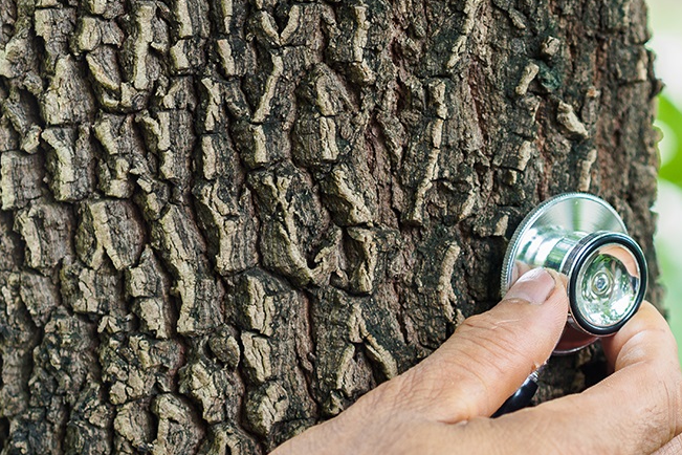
width of the stethoscope chest piece at <583, 263> in scene: 43 millimeters
